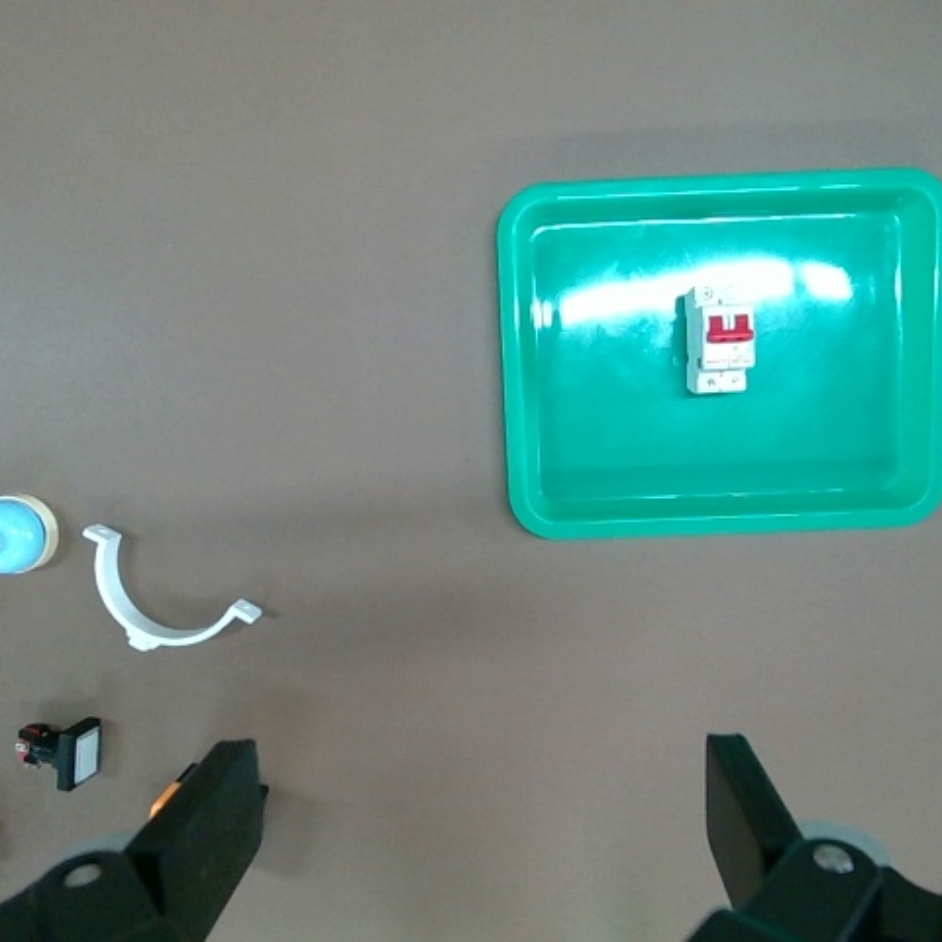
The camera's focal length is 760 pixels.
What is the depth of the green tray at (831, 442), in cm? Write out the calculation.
Real span ~ 26.1 cm
Opposite edges: (723, 177), (737, 530)
Span in pixels = sqrt((737 - 723)**2 + (530 - 177)**2) = 353 px
Distance from the camera = focal length * real span / span in pixels = 760 * 26.1 / 353 = 56.2 cm
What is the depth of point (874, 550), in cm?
60.3
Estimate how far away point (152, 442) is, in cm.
60.9
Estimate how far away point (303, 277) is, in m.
0.588
